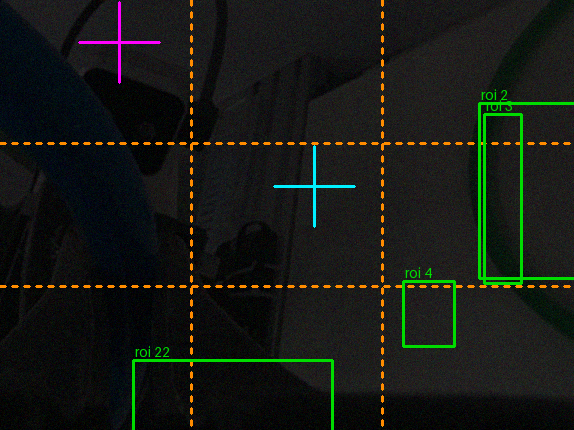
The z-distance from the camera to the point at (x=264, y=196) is 651 millimetres.
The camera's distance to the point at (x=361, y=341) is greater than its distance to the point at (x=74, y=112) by 406 millimetres.
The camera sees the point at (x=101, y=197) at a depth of 100 millimetres.
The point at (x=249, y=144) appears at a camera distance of 712 millimetres.
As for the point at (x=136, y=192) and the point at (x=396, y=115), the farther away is the point at (x=396, y=115).
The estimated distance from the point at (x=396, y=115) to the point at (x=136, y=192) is 500 millimetres.
